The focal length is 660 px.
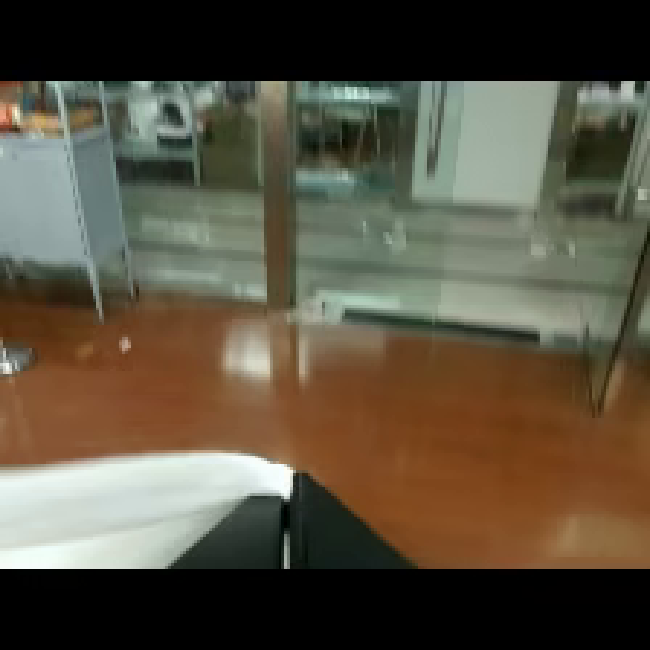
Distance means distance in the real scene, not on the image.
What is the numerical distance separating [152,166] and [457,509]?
1.477 meters

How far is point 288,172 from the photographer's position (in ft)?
6.637

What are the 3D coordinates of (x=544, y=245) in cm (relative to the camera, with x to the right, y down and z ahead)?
(75.9, -33.6, 193.0)

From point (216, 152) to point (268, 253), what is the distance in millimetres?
356

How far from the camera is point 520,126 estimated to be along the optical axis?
1.778 m

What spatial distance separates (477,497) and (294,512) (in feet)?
3.987

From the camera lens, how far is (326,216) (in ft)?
6.806

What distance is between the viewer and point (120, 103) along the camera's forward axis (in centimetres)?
206.4

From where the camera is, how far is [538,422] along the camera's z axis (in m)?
1.525

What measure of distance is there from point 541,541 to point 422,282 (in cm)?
106.5

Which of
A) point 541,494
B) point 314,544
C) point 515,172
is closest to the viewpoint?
point 314,544

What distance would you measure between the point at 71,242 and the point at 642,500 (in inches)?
67.07

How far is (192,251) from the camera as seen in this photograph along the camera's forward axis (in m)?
2.277

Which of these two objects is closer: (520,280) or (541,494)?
(541,494)

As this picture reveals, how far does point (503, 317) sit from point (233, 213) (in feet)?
3.014

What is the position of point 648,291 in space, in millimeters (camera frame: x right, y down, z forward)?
(978, -186, 1783)

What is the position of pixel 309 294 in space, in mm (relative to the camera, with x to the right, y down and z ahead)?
(89, -222, 2216)

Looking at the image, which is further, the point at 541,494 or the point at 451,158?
the point at 451,158

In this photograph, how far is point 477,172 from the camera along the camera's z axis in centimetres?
186.5

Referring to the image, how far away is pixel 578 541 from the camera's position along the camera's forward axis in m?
1.192

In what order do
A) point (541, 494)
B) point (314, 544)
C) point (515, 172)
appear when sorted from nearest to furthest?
point (314, 544) < point (541, 494) < point (515, 172)

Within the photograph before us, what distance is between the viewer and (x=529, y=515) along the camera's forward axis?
1252 millimetres

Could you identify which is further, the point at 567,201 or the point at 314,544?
the point at 567,201
